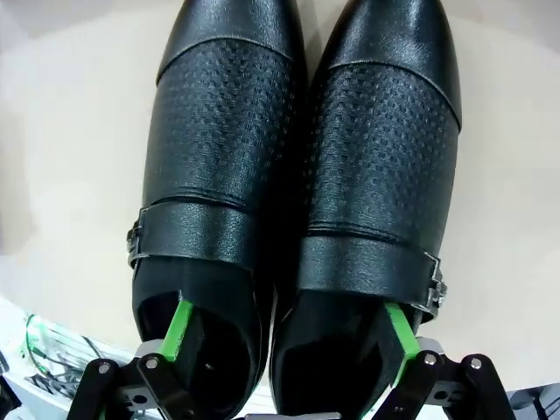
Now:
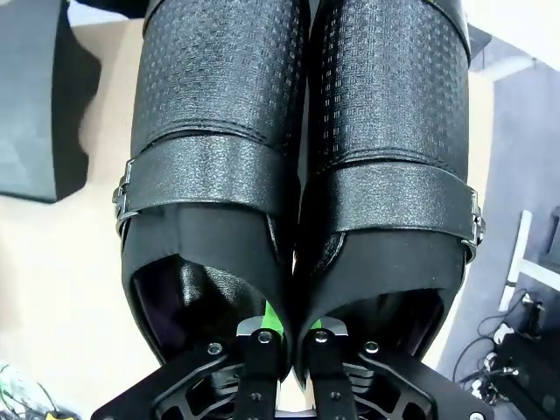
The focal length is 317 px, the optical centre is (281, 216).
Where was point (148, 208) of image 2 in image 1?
moved
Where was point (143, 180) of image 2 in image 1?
moved
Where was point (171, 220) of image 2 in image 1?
moved
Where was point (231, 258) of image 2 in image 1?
moved
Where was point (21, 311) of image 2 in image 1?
[28, 207]
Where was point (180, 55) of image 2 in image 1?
moved
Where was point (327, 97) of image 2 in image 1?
moved
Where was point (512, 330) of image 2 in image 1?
out of view
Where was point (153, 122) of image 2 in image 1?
moved
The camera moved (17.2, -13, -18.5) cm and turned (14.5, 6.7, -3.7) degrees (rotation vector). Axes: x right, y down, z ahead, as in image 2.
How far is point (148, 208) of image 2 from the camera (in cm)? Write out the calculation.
In image 1: it moved, so can't triangulate
Depth by eye ≈ 10.8 cm
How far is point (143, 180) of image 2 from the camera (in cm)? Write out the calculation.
In image 1: it moved, so can't triangulate
Depth by eye ≈ 11.0 cm
